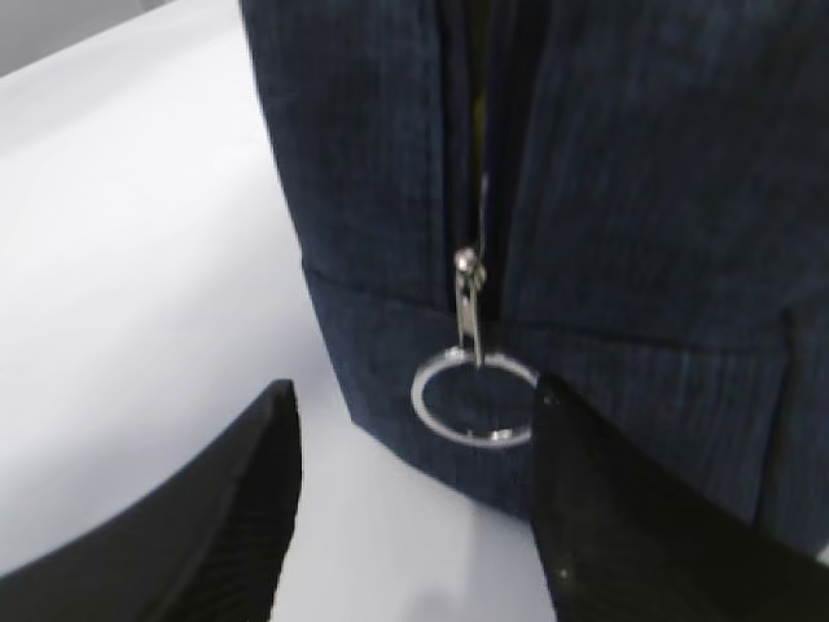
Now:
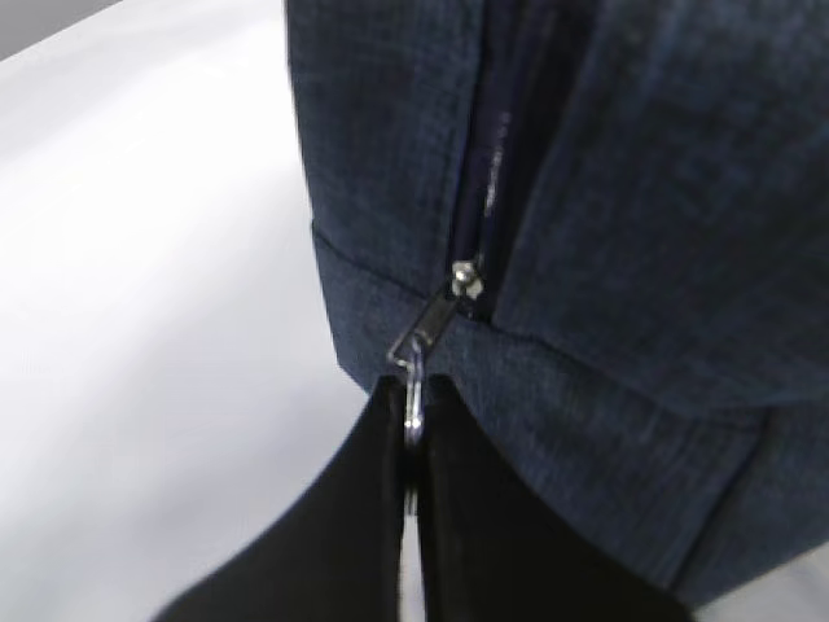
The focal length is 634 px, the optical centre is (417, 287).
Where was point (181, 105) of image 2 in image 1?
[211, 106]
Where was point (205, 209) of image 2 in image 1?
[233, 194]
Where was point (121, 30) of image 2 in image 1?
[152, 42]
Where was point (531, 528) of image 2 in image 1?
on the gripper
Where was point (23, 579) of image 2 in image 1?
[53, 512]
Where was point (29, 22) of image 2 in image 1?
[64, 34]
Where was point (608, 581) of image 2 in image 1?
on the gripper
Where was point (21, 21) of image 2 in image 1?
[57, 32]
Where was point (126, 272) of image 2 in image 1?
[156, 248]
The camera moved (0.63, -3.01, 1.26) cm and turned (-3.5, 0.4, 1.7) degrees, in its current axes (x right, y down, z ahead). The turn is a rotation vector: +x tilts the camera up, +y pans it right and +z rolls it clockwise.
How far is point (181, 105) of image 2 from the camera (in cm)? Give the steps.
Same point in image 1: (211, 106)
Lens distortion: small
Without the rotation = (211, 106) rotated by (3.5, -0.4, -1.7) degrees = (196, 69)
Disparity in y = 69 − 105 = -36 px
Pixels from centre = 69 − 287 = -218 px
Depth = (focal length × move down − pixels from centre × move ahead) / disparity = (634 × (-3.01) − (-218) × 1.26) / (-36) = (-1908.34 − (-274.68)) / (-36) = -1633.66 / (-36) = 45.4 cm
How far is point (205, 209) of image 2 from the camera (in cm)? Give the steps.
Same point in image 1: (233, 194)
Lens distortion: small
Without the rotation = (233, 194) rotated by (3.5, -0.4, -1.7) degrees = (223, 159)
Disparity in y = 159 − 209 = -50 px
Pixels from centre = 159 − 287 = -128 px
Depth = (focal length × move down − pixels from centre × move ahead) / disparity = (634 × (-3.01) − (-128) × 1.26) / (-50) = (-1908.34 − (-161.28)) / (-50) = -1747.06 / (-50) = 34.9 cm
